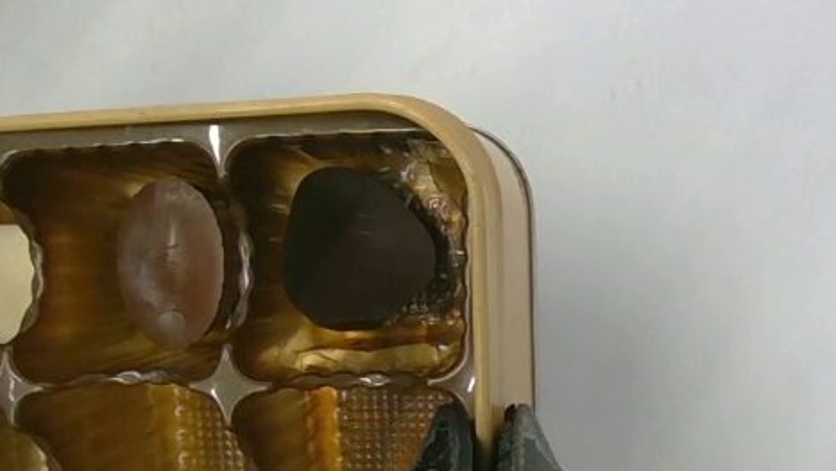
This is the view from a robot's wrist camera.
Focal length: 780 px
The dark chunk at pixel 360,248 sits 156mm from the camera.
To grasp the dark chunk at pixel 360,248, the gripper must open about 30mm.
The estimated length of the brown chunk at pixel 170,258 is 35mm.
